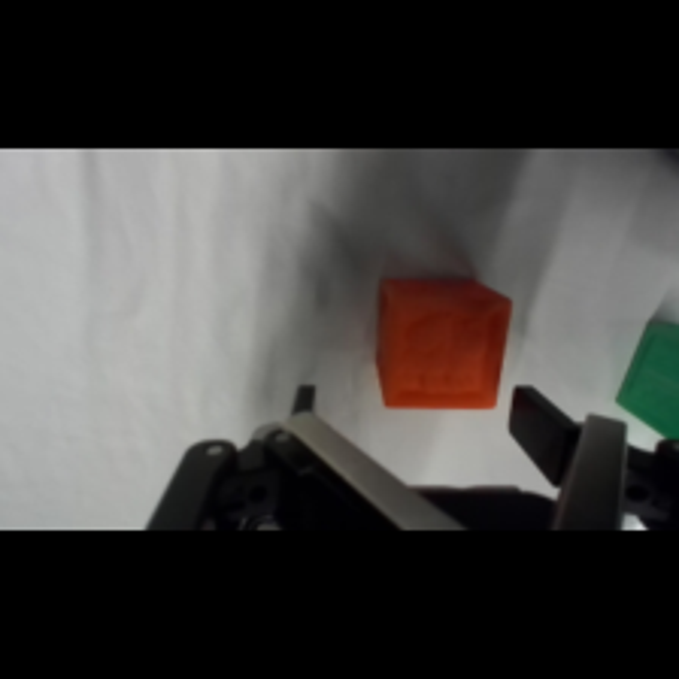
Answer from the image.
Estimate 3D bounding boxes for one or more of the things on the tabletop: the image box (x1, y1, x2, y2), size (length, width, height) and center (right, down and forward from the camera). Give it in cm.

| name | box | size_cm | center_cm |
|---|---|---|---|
| red cube | [376, 279, 512, 409] | [5.7, 5.7, 5.0] | [5.0, 0.0, 19.5] |

